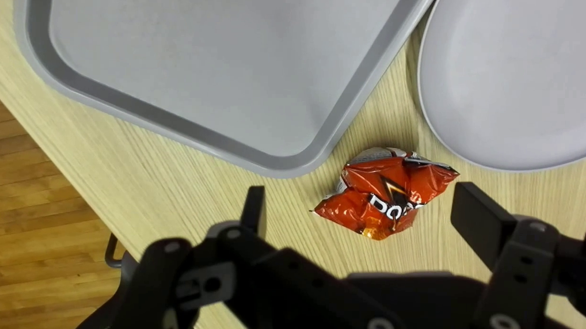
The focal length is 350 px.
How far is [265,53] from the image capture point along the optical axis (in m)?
0.321

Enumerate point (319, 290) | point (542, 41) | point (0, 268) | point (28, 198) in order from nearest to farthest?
point (319, 290)
point (542, 41)
point (28, 198)
point (0, 268)

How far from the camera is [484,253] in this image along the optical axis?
13.4 centimetres

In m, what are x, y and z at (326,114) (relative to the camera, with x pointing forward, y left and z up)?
(0.355, -0.035, 0.051)

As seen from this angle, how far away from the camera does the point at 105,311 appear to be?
2.677 feet

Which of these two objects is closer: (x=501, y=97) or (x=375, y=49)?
(x=375, y=49)

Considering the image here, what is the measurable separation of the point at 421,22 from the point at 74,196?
4.744 ft

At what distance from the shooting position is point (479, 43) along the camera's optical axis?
12.38 inches

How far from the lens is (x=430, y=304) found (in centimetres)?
8.4

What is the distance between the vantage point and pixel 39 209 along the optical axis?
1.393m

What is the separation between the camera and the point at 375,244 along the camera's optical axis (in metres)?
0.464

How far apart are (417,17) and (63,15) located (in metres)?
0.306

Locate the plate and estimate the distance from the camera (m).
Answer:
(515, 86), 0.337 m

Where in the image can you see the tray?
(361,86)

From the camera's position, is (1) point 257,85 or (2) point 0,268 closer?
(1) point 257,85

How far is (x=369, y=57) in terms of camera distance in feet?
1.044

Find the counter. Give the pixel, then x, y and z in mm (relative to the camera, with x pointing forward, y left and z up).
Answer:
[167,181], at (407, 147, -20)

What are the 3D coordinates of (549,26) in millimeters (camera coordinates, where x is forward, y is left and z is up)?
(306, -228, 123)

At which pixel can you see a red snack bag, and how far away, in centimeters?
(383, 196), 31.7 centimeters

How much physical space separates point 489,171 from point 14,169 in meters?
1.530

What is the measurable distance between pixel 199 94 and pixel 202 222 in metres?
0.176
